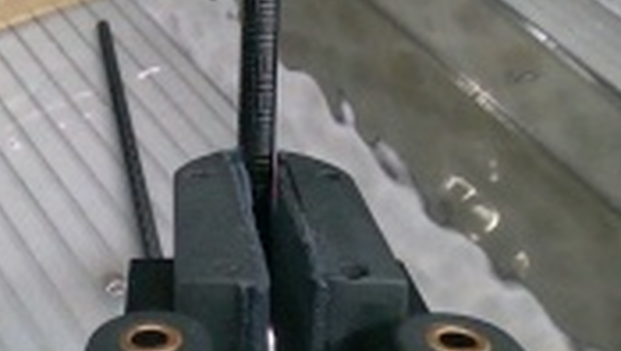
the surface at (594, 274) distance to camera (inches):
7.4
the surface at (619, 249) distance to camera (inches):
7.1
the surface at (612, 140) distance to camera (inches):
8.1
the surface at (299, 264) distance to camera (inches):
3.4
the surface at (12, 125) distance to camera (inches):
9.6
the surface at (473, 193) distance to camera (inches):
8.1
